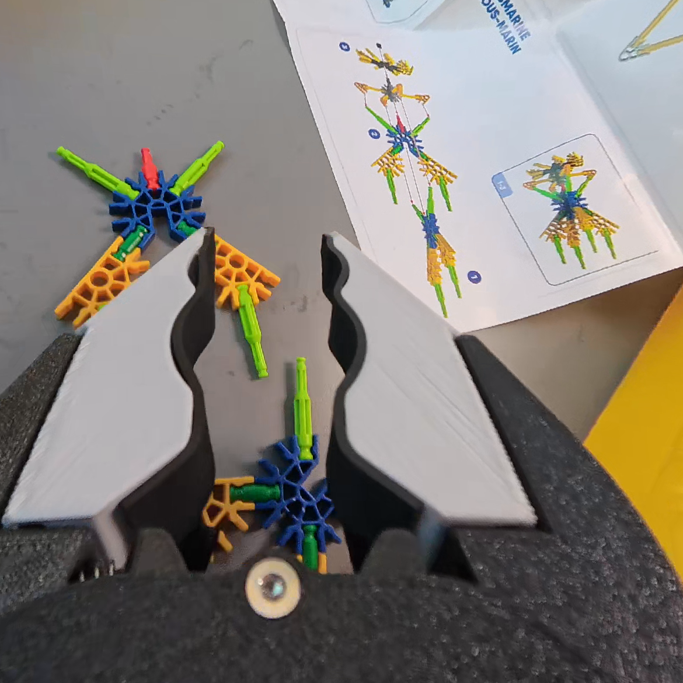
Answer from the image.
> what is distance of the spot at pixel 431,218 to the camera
The range from the camera to the spot at pixel 431,218 is 24.0 cm.
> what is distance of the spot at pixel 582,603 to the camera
The range from the camera to the spot at pixel 582,603 is 6.3 cm.
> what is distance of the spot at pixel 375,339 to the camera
The range from the camera to the spot at pixel 375,339 is 9.6 cm.
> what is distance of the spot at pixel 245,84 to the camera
The range from the camera to the spot at pixel 245,84 is 21.9 cm.
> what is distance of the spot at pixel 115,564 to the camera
The range from the camera to the spot at pixel 115,564 is 6.6 cm.
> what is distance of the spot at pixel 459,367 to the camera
The range from the camera to the spot at pixel 459,367 is 9.2 cm.
